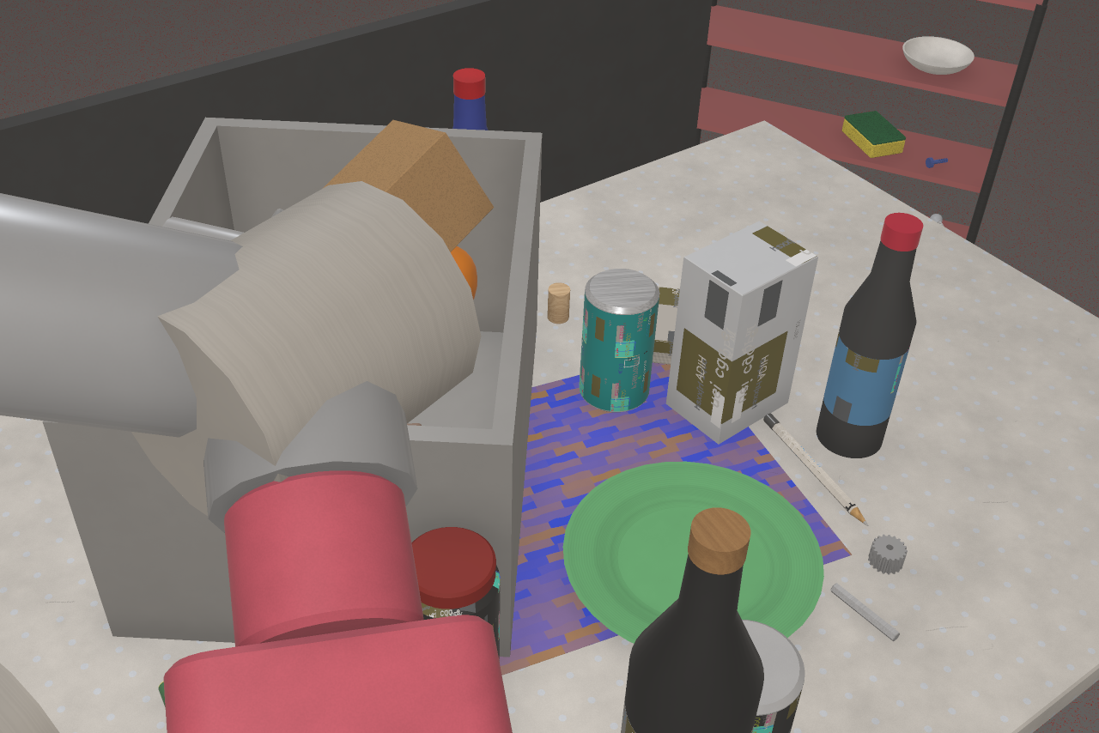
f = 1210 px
- How far back from the lens is the can located at <618, 339>? Reply in plain English.
- Estimated at 1.061 metres.
- How far back from the lens is the plate located at <650, 542>? Reply in plain English.
- Estimated at 0.996 metres.
- How far back from the lens is the point at <481, 249>? Reply in plain English.
- Estimated at 1.140 metres.
- How far back from the lens is the point at <797, 315>? Reply in plain English.
- Estimated at 1.061 metres.
- How far back from the lens is the box located at <738, 330>? Reply in plain English.
- Estimated at 1.009 metres.
- How far back from the lens is the pencil located at <814, 467>? Reply in plain English.
- Estimated at 1.062 metres.
- Find the real distance, not the image one, between the pencil located at <814, 467> and the can located at <618, 339>. Reply in plain English.
- I'd say 0.205 metres.
- Checking: how far is the point at <672, 282> from the box located at <738, 330>? Reply in plain English.
- Straight line: 0.280 metres.
